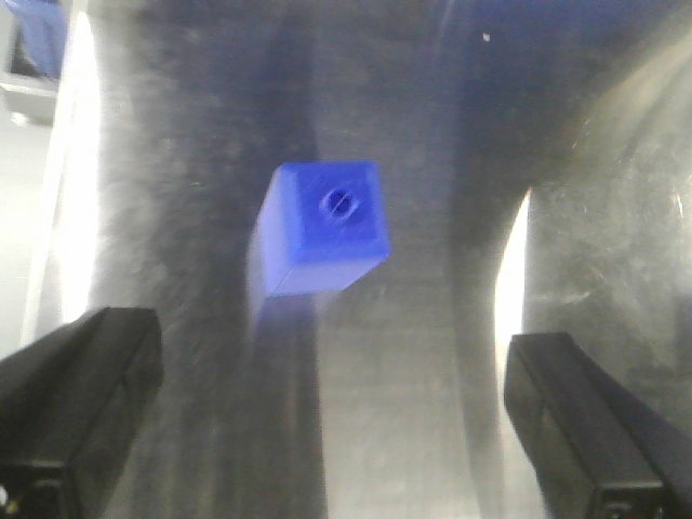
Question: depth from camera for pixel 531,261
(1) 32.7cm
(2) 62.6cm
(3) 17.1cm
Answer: 1

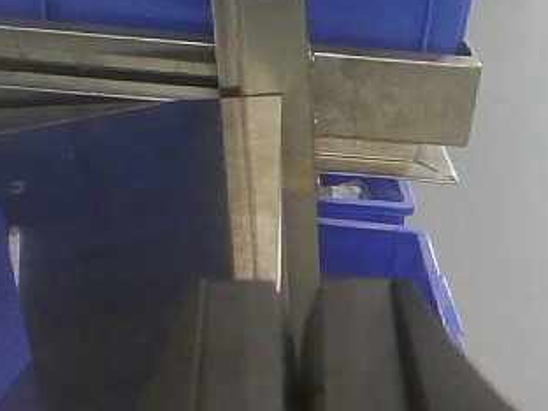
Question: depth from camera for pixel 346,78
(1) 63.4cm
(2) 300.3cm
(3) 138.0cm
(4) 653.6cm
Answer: 1

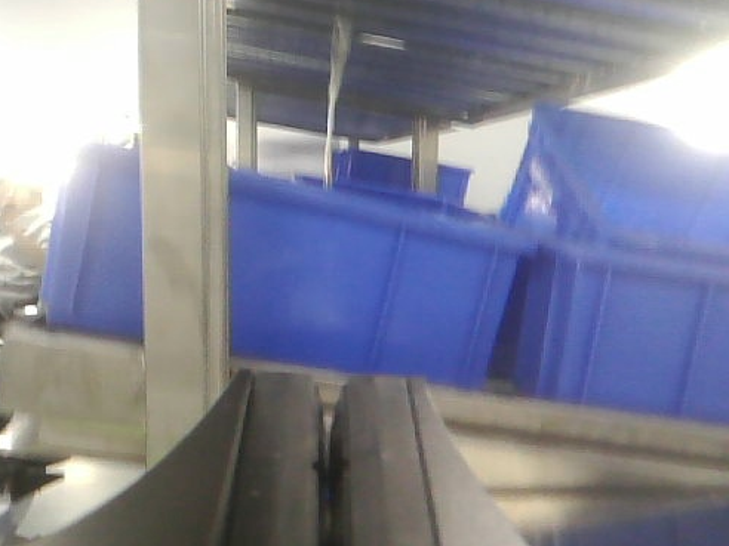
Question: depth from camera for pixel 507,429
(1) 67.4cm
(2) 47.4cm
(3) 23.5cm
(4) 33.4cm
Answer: 1

